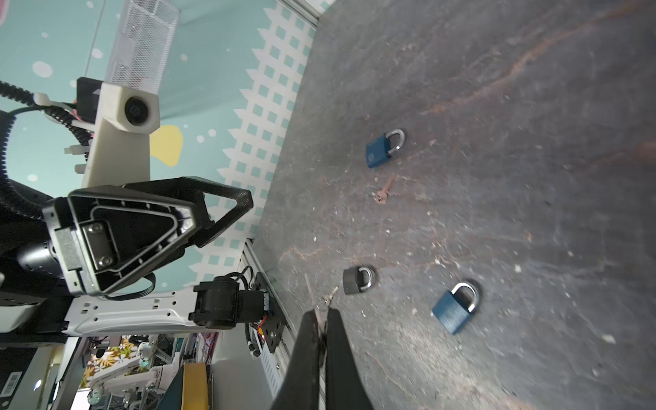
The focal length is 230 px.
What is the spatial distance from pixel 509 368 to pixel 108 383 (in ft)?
5.168

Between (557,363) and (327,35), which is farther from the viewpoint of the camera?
(327,35)

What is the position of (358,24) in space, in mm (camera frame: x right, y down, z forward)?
(77, -339, 484)

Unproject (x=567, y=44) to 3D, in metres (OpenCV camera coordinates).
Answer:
(0.198, -0.114, 0.185)

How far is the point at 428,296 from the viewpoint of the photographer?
0.231 m

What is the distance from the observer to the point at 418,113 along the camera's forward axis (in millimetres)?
295

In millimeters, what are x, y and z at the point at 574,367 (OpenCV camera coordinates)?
(158, 101, 144)

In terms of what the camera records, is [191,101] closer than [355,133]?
No

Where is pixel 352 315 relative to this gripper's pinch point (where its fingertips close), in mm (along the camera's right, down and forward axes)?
(42, 99, 214)

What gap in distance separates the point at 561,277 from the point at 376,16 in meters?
0.466

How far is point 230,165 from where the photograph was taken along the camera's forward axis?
0.735 m

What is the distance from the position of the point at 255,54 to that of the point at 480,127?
2.296ft

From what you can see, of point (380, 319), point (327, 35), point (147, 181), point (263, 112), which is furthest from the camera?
point (263, 112)

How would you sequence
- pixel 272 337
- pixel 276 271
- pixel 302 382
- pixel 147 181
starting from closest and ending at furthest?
pixel 302 382
pixel 147 181
pixel 272 337
pixel 276 271

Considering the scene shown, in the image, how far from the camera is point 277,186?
66.7cm

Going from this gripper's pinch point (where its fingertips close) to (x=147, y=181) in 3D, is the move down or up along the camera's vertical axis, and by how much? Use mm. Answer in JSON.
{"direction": "up", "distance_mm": 62}

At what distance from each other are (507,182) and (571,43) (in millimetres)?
112

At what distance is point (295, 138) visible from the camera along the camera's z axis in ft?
2.099

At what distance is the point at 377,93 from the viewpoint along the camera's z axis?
0.376m

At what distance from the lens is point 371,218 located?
322mm

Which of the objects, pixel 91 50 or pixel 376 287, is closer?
pixel 376 287

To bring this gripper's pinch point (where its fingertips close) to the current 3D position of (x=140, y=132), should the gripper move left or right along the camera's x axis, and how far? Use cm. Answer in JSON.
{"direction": "left", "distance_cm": 15.1}

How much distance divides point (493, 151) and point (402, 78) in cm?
17.8

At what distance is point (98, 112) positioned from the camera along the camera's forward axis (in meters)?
0.169

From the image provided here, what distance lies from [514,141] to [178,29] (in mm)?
783

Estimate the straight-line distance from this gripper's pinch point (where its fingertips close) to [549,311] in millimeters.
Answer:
173

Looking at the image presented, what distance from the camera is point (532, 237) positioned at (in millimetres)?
175
